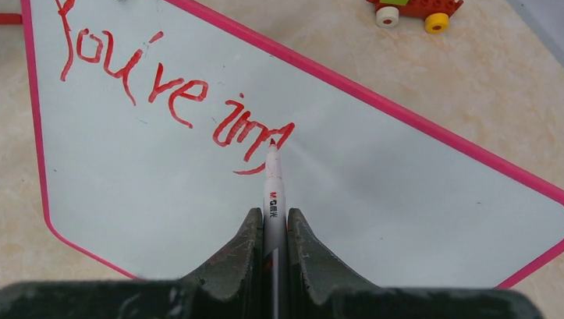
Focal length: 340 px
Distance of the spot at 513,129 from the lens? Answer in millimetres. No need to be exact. 423
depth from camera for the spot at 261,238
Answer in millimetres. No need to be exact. 103
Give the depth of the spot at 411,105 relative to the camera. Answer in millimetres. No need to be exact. 420
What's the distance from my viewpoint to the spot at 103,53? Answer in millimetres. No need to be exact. 212
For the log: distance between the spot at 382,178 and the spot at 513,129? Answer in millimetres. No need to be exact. 330
